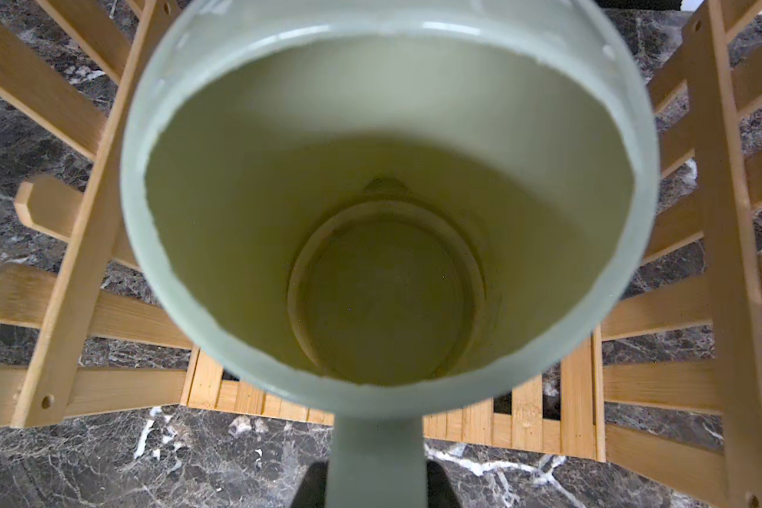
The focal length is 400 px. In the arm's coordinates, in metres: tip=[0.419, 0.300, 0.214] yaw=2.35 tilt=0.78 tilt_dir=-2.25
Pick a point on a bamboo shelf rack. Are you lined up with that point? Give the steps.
Bamboo shelf rack: at (750, 386)
Going straight down, the gripper lands at: (372, 476)
Error right in the picture ≈ 0.132 m
Error up in the picture ≈ 0.020 m
Picture right, in the arm's axes = (cos(yaw), sin(yaw)) = (cos(2.35), sin(2.35)) = (-0.703, 0.711)
Picture up, in the arm's axes = (-sin(yaw), cos(yaw)) = (-0.711, -0.703)
Move = error right × picture right + error up × picture up = 0.132 × (-0.703, 0.711) + 0.020 × (-0.711, -0.703) = (-0.107, 0.080) m
Target = tip + move = (0.419, 0.300) + (-0.107, 0.080) = (0.312, 0.380) m
Length of the move = √((-0.107)² + 0.080²) = 0.134 m
Lined up (within 0.02 m)? 0.134 ≥ 0.02, so no
